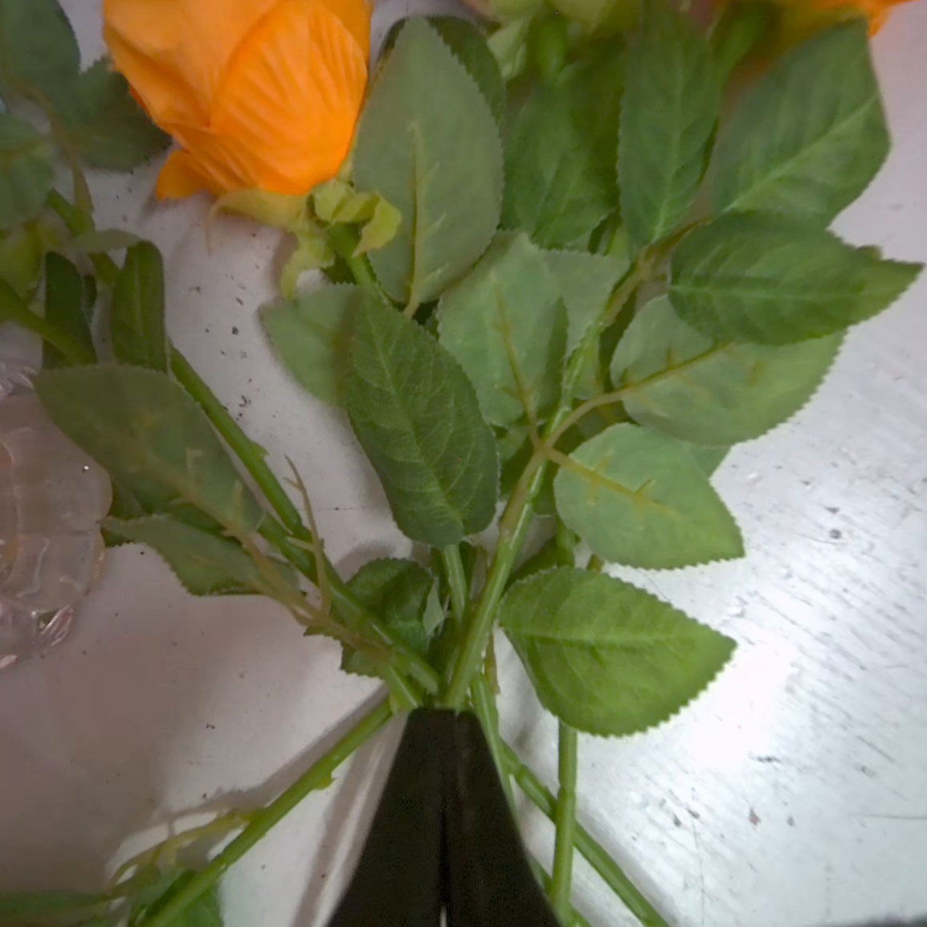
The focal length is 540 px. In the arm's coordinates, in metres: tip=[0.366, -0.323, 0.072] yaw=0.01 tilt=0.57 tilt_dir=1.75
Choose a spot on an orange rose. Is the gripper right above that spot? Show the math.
Orange rose: at (240, 45)
Going straight down, the gripper lands at: (438, 742)
Offset right in the image ≈ -0.047 m
Offset up in the image ≈ 0.135 m
Image right, in the arm's axes = (cos(yaw), sin(yaw)) = (cos(0.01), sin(0.01)) = (1.000, 0.010)
Image up, in the arm's axes = (-sin(yaw), cos(yaw)) = (-0.010, 1.000)
Move = offset right · image right + offset up · image up = -0.047 · (1.000, 0.010) + 0.135 · (-0.010, 1.000) = (-0.048, 0.135) m
New position = tip + move = (0.366, -0.323) + (-0.048, 0.135) = (0.318, -0.188) m
Length of the move = √((-0.048)² + 0.135²) = 0.143 m
Lined up (within 0.02 m)? 0.143 ≥ 0.02, so no
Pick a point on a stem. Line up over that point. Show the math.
Stem: at (278, 804)
Going straight down, the gripper lands at: (438, 742)
Offset right in the image ≈ -0.051 m
Offset up in the image ≈ -0.041 m
Image right, in the arm's axes = (cos(yaw), sin(yaw)) = (cos(0.01), sin(0.01)) = (1.000, 0.010)
Image up, in the arm's axes = (-sin(yaw), cos(yaw)) = (-0.010, 1.000)
Move = offset right · image right + offset up · image up = -0.051 · (1.000, 0.010) + (-0.041) · (-0.010, 1.000) = (-0.051, -0.042) m
New position = tip + move = (0.366, -0.323) + (-0.051, -0.042) = (0.315, -0.365) m
Length of the move = √((-0.051)² + (-0.042)²) = 0.066 m
Already lined up (within 0.02 m)? 0.066 ≥ 0.02, so no
